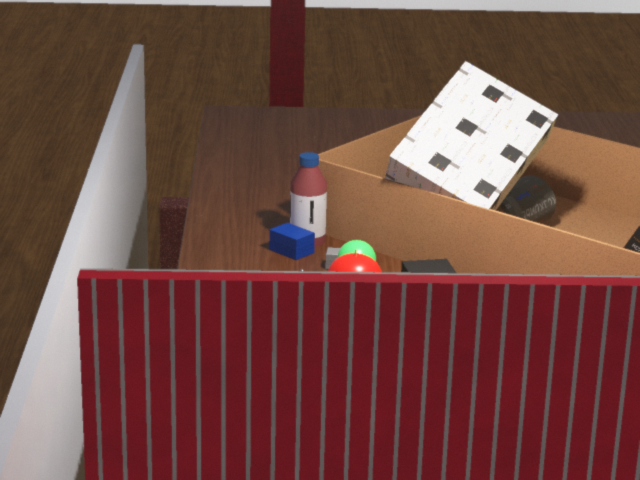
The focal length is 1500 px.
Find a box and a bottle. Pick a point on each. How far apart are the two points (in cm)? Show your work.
Box: pixel (472, 140), depth ≈ 223.1 cm
Bottle: pixel (309, 197), depth ≈ 228.1 cm
Difference in the image plane ≈ 25.6 cm
Depth difference = 228.1 − 223.1 = 5.0 cm
Total distance = √(difference in the image plane² + depth difference²) = √(25.6² + 5.0²) = 26.1 cm
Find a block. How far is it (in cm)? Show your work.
Pixel: (291, 241)
Edges: (269, 233), (313, 249)
Size in pixels = √((313 − 269)² + (249 − 233)²) = 47 px
Real size ≈ 7.1 cm
Depth = focal length × real size ÷ size in pixels = 1500 × 7.1 ÷ 47 = 226.6 cm
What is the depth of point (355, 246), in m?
2.179
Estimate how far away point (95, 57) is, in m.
5.862
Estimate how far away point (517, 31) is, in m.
6.396
